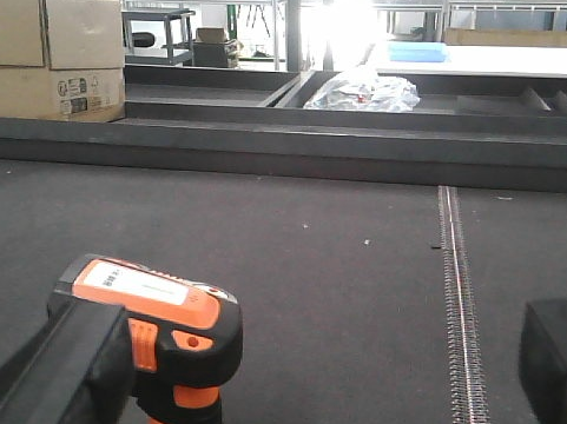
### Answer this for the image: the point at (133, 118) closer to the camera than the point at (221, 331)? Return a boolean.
False

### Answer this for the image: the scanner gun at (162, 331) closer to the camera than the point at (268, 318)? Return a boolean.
True

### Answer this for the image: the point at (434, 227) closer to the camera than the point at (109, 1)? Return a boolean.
True

